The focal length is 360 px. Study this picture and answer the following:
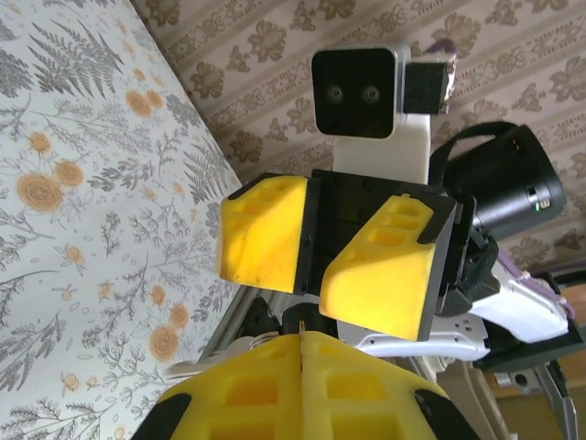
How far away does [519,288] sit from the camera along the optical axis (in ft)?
1.138

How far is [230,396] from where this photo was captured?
0.226 feet

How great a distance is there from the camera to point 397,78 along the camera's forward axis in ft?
0.518

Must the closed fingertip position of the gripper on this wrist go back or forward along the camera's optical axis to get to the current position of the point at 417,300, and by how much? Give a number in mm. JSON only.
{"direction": "forward", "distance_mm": 20}

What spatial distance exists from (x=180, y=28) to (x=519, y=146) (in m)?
0.618

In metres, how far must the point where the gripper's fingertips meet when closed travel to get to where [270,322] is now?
0.499

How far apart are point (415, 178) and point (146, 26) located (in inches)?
26.23

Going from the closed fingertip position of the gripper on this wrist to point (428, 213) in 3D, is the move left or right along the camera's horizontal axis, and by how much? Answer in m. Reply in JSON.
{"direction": "right", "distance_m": 0.049}

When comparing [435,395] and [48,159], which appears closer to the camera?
[435,395]

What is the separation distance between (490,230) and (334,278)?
16.5 cm

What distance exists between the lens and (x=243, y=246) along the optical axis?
0.430 ft

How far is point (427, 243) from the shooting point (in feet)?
0.377

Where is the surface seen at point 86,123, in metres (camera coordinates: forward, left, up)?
(0.416, 0.246, 0.114)

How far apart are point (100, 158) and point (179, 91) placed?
0.806 ft

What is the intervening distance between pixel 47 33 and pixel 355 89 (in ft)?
1.414

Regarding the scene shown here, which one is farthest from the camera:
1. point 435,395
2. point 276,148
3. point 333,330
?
point 276,148

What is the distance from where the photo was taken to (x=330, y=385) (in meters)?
0.071

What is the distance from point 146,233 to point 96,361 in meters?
0.158

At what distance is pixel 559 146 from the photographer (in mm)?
588

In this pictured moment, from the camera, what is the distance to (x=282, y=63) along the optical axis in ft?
2.043

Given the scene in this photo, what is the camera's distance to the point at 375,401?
60mm

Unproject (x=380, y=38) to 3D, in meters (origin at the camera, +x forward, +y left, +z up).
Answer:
(0.574, -0.137, 0.296)

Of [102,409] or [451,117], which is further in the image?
[451,117]

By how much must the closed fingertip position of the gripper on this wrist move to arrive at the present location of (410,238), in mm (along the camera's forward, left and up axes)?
(25, -36, 28)

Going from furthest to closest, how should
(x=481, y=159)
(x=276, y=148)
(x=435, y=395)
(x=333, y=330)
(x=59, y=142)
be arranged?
(x=276, y=148), (x=333, y=330), (x=59, y=142), (x=481, y=159), (x=435, y=395)

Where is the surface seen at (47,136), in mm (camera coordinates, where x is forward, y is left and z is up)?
(367, 259, 88)
